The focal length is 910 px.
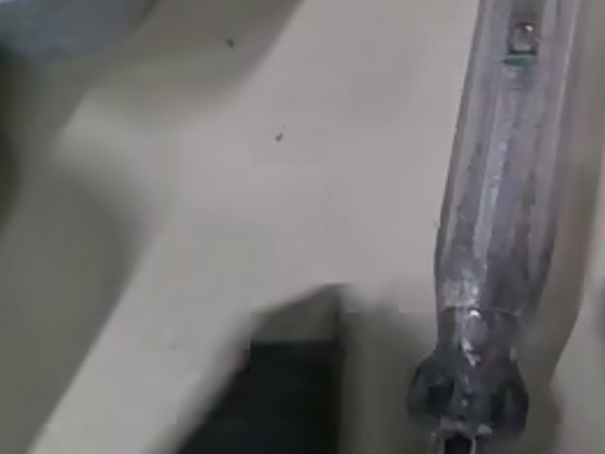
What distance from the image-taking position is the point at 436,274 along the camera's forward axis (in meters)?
0.097

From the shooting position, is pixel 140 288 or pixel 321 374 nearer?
pixel 321 374

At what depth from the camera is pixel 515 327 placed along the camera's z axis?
0.093 meters

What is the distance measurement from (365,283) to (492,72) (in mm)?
28

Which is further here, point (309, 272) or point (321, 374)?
point (309, 272)

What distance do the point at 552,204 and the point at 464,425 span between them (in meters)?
0.027

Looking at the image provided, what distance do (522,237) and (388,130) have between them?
0.074ft

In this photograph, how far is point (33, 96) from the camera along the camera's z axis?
0.118m

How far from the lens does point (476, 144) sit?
98 mm

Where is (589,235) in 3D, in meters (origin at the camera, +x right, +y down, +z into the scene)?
(0.032, 0.001, 0.099)

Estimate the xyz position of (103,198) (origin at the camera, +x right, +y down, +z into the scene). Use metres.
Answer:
(-0.023, -0.003, 0.111)

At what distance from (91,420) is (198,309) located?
17 mm

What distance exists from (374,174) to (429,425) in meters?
0.032

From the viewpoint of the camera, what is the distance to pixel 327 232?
0.346 feet

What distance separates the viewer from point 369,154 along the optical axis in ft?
0.353

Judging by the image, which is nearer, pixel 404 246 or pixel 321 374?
pixel 321 374

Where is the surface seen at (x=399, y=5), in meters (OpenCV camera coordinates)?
(0.012, -0.028, 0.112)

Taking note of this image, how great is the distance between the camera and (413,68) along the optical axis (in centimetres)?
11.0

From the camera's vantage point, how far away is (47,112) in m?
0.117

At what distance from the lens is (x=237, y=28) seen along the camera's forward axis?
0.115 m

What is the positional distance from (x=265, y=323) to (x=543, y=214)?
0.109 feet
